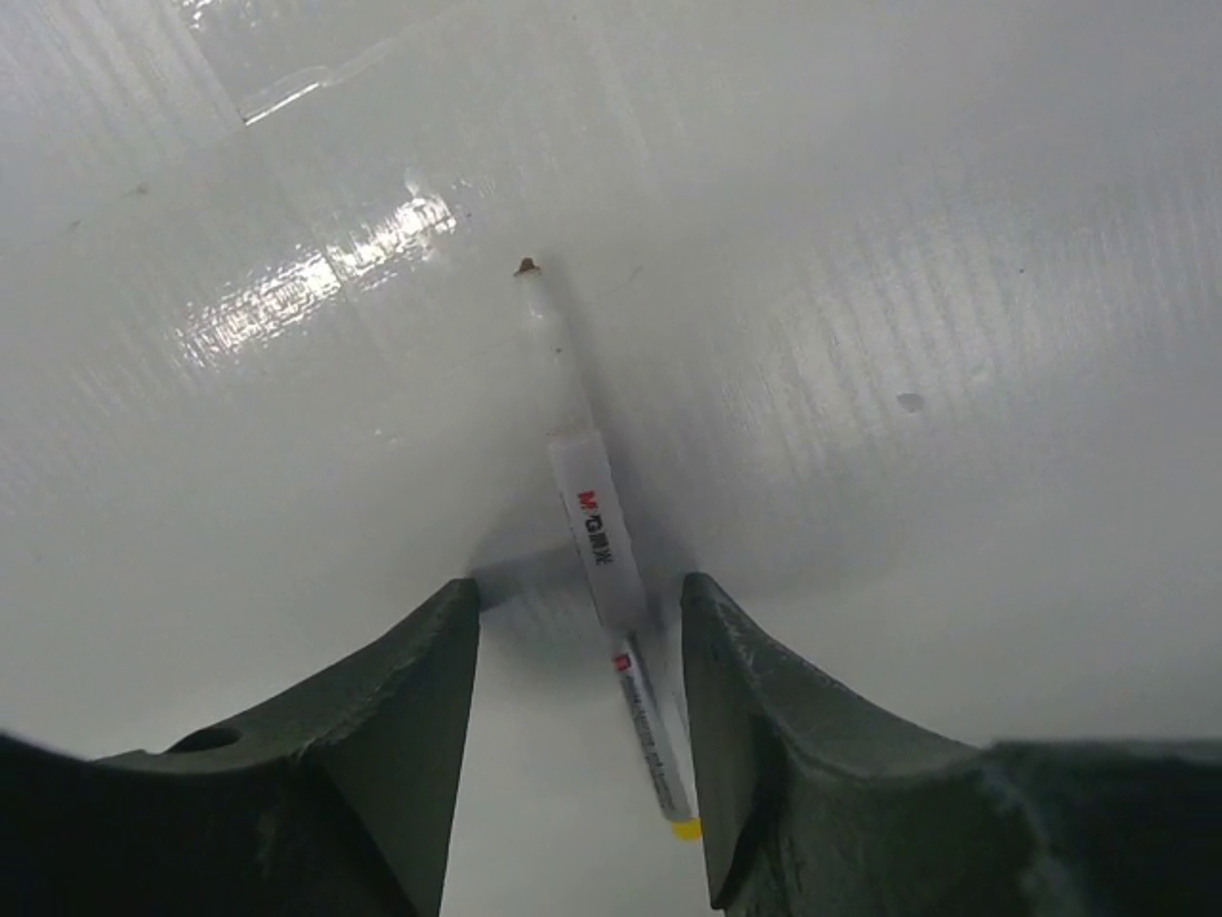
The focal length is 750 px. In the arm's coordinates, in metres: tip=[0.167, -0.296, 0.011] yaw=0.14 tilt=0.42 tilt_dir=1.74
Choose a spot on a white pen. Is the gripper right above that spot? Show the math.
White pen: at (575, 440)
Where the gripper would land: (579, 587)
Offset right in the image ≈ 0.000 m
Offset up in the image ≈ 0.031 m
Image right, in the arm's axes = (cos(yaw), sin(yaw)) = (cos(0.14), sin(0.14)) = (0.990, 0.140)
Image up, in the arm's axes = (-sin(yaw), cos(yaw)) = (-0.140, 0.990)
Move = offset right × image right + offset up × image up = 0.000 × (0.990, 0.140) + 0.031 × (-0.140, 0.990) = (-0.004, 0.031) m
New position = tip + move = (0.167, -0.296) + (-0.004, 0.031) = (0.163, -0.265) m
Distance to move = √((-0.004)² + 0.031²) = 0.031 m
Lined up (within 0.02 m)? 0.031 ≥ 0.02, so no
